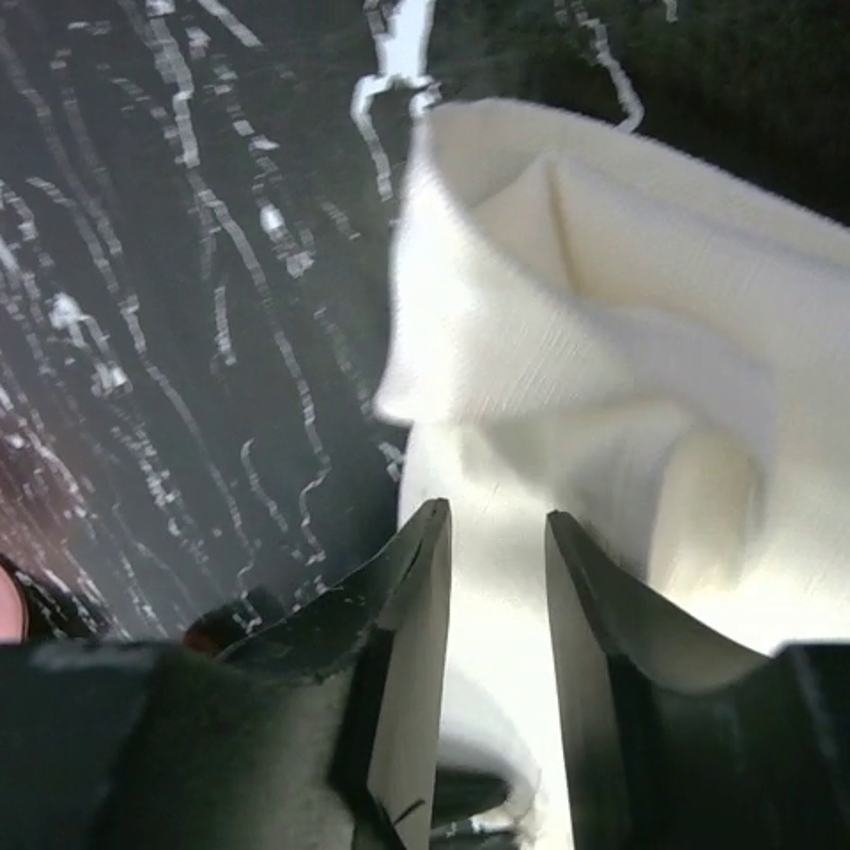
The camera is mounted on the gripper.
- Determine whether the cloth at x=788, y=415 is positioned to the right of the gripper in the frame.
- yep
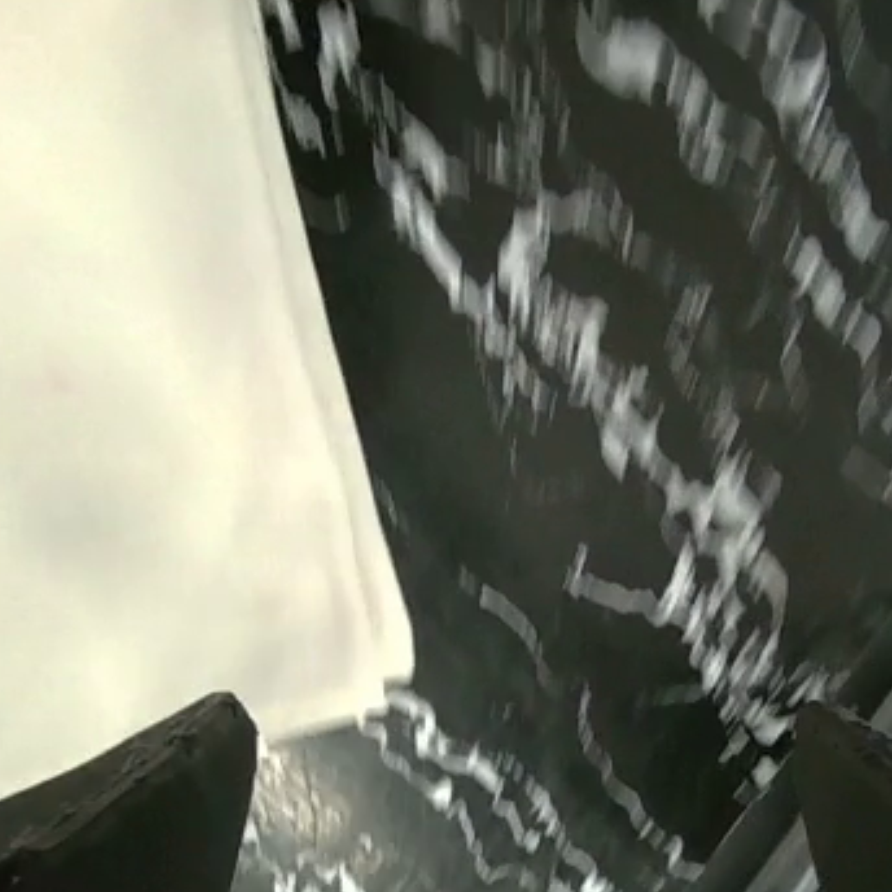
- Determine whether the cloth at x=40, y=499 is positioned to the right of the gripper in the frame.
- nope
